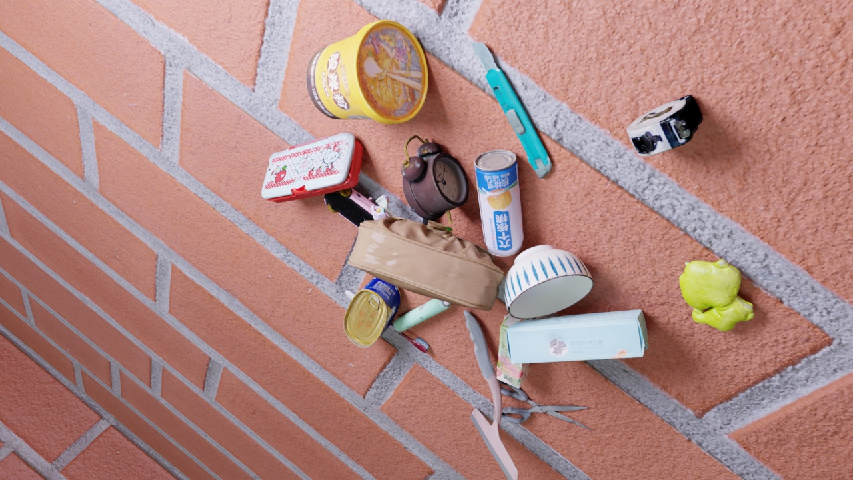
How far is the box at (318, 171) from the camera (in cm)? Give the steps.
Endpoints: (263, 183), (362, 156)
Actual size ≈ 15.7 cm
Size in the image = sqrt((362 - 263)^2 + (183 - 156)^2) = 103 px
Focal length ≈ 610 px
Depth = focal length * actual size / size in the image = 610 * 15.7 / 103 = 93.0 cm
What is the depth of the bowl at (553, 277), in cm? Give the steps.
Endpoints: (503, 283), (593, 283)
Actual size ≈ 12.0 cm
Size in the image = 593 - 503 = 90 px
Depth = focal length * actual size / size in the image = 610 * 12.0 / 90 = 81.3 cm
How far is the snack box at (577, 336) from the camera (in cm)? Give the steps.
Endpoints: (508, 342), (647, 332)
Actual size ≈ 18.5 cm
Size in the image = sqrt((647 - 508)^2 + (342 - 332)^2) = 139 px
Depth = focal length * actual size / size in the image = 610 * 18.5 / 139 = 81.2 cm
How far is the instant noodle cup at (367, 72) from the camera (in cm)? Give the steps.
Endpoints: (307, 72), (428, 72)
Actual size ≈ 15.0 cm
Size in the image = 428 - 307 = 121 px
Depth = focal length * actual size / size in the image = 610 * 15.0 / 121 = 75.6 cm
